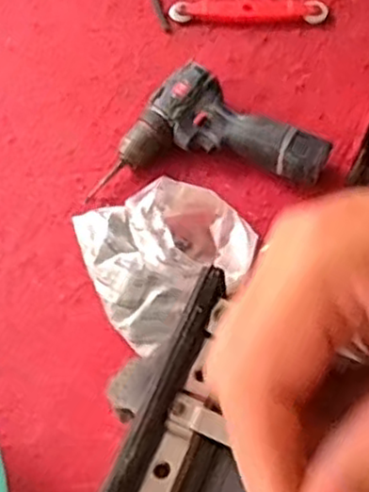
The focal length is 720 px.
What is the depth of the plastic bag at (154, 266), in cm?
71.6
